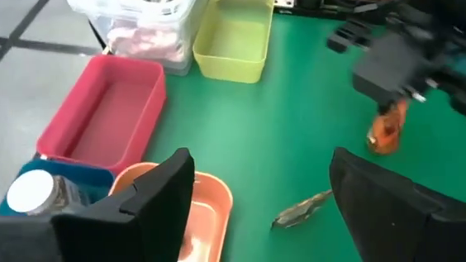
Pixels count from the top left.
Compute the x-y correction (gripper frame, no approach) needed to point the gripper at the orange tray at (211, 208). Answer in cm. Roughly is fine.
Go 5 cm to the left and 20 cm down.
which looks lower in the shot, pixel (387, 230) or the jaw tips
Pixel (387, 230) is lower in the shot.
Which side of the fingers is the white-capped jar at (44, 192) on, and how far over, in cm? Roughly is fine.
I'd say 22 cm to the left.
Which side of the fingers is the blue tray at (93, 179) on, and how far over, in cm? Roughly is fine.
I'd say 21 cm to the left.
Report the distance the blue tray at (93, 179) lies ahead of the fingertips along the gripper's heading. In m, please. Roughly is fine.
Still 0.23 m.
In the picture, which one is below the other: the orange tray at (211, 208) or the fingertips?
The orange tray at (211, 208) appears below the fingertips in the picture.
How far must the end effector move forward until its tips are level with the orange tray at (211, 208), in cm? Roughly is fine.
The orange tray at (211, 208) is 22 cm ahead.
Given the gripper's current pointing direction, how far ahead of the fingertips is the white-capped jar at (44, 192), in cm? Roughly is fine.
14 cm or so.
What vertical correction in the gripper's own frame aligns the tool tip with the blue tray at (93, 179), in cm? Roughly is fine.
In the gripper frame, the vertical correction needed to align with the blue tray at (93, 179) is 16 cm down.
